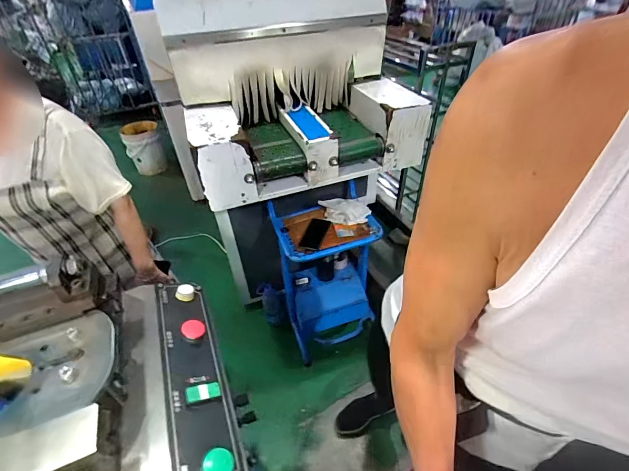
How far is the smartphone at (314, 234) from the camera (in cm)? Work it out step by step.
Edges: (322, 219), (306, 250)
Physical size parallel to the image plane ≈ 12.7 cm
Size in pixels = √((322 - 306)² + (250 - 219)²) = 35 px
Focal length ≈ 330 px
Depth = focal length · physical size / size in pixels = 330 · 12.7 / 35 = 119.7 cm
